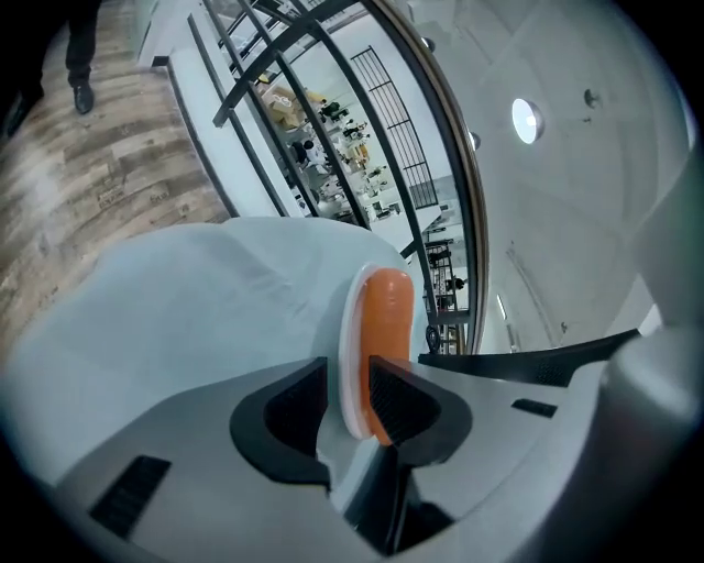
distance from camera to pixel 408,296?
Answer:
13.9 centimetres
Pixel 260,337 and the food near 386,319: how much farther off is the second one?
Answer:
5.4 centimetres
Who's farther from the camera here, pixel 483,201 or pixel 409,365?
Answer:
Pixel 483,201
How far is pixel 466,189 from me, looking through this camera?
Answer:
37.3 centimetres
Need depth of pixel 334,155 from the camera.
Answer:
47.6 centimetres
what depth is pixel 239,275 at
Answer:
7.4 centimetres
